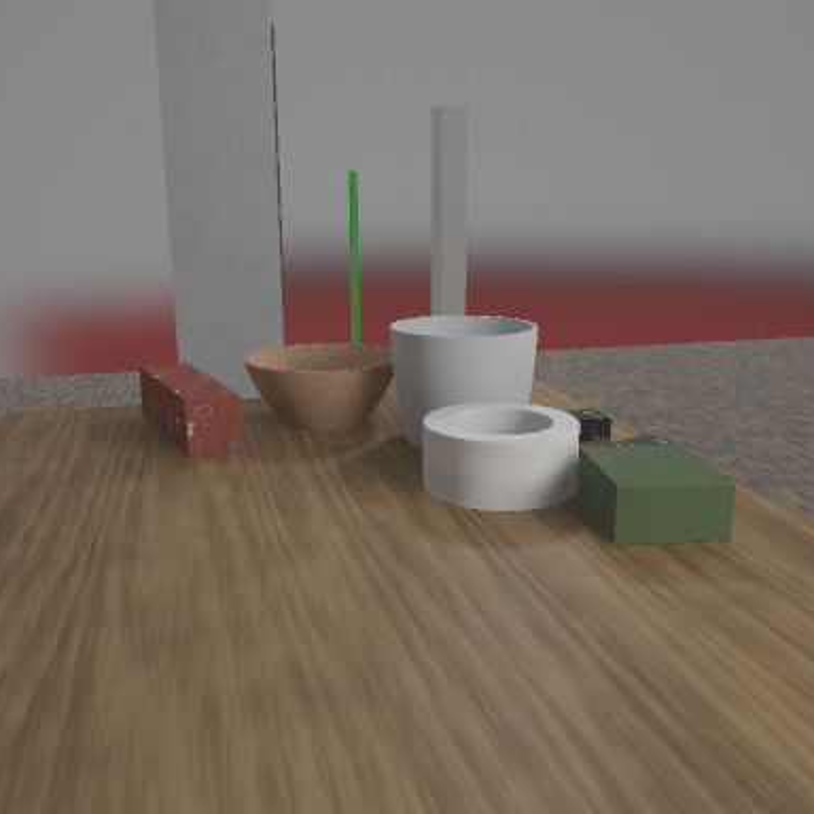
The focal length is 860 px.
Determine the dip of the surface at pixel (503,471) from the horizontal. 90 deg
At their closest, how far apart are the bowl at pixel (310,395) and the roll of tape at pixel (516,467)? 0.110 m
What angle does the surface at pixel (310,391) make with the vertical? 24 deg
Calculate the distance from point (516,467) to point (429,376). 0.146 m
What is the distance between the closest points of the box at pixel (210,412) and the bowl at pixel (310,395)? 0.030 m
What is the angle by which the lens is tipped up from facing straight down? 76 deg
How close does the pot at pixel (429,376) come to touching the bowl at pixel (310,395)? 0.008 m
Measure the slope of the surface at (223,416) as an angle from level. 90 deg
